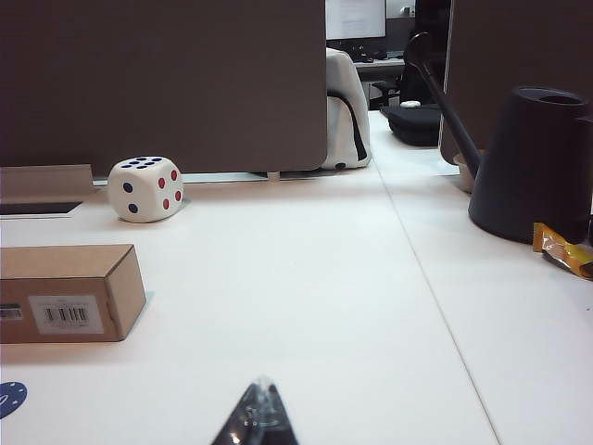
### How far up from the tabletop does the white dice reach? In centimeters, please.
about 8.0 cm

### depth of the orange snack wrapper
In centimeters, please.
about 46.0 cm

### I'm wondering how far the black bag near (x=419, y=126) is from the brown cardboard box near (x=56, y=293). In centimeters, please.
about 79.9 cm

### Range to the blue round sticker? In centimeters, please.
about 32.4 cm

